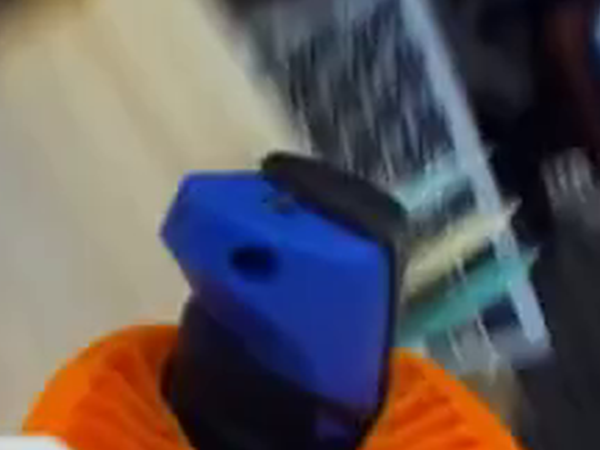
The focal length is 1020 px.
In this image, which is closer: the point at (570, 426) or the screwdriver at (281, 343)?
the screwdriver at (281, 343)
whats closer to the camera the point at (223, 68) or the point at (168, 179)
Closer: the point at (168, 179)
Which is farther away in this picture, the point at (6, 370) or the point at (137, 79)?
The point at (137, 79) is further.
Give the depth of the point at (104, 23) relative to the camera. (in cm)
Its depth is about 47.6 centimeters.
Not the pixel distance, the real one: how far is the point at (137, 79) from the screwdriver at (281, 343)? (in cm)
Close to 34.0 centimeters.
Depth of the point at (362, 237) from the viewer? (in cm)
Estimated at 15.9 centimeters.
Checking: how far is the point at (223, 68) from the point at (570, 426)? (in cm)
Looks like 241.2 centimeters.
